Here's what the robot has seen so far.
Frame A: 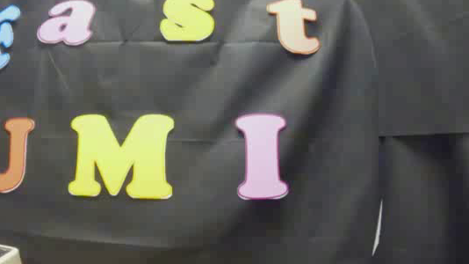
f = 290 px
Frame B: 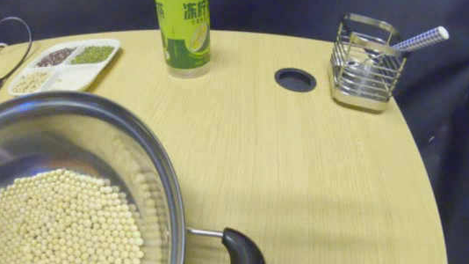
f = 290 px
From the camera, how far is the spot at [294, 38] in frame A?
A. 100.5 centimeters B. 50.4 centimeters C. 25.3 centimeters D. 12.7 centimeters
A.
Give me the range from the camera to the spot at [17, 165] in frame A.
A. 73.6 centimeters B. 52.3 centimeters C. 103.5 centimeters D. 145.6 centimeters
A.
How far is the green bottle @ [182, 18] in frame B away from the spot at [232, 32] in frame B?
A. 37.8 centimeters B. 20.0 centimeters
B.
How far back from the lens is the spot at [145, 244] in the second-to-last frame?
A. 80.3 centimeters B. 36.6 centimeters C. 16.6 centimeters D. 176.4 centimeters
A.
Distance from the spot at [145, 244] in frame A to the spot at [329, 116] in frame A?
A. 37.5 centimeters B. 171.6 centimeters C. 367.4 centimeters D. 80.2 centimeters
D.
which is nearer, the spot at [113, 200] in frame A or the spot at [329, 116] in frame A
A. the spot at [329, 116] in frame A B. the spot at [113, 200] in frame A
B.
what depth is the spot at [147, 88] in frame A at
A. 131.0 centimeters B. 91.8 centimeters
B.
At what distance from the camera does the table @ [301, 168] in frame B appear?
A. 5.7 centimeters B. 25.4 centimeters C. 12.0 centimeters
B.
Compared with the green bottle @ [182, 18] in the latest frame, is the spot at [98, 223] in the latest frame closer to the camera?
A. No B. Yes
B.
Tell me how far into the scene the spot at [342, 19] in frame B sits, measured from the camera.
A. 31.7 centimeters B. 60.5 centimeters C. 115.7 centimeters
A.
